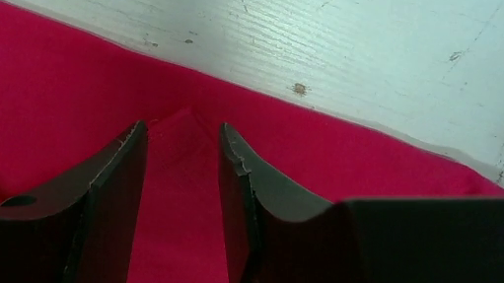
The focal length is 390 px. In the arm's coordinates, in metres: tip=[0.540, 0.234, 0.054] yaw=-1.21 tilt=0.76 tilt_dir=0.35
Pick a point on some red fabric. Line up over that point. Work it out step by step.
Red fabric: at (1, 94)
Going straight down, the gripper lands at: (183, 118)
Gap right in the image ≈ -0.081 m
Gap up in the image ≈ 0.011 m
Image right, in the arm's axes = (cos(yaw), sin(yaw)) = (cos(-1.21), sin(-1.21)) = (0.353, -0.936)
Image up, in the arm's axes = (-sin(yaw), cos(yaw)) = (0.936, 0.353)
Move = gap right × image right + gap up × image up = -0.081 × (0.353, -0.936) + 0.011 × (0.936, 0.353) = (-0.018, 0.080) m
Target = tip + move = (0.540, 0.234) + (-0.018, 0.080) = (0.522, 0.314) m
Length of the move = √((-0.018)² + 0.080²) = 0.082 m
Lined up before the move (within 0.02 m)? 0.082 ≥ 0.02, so no
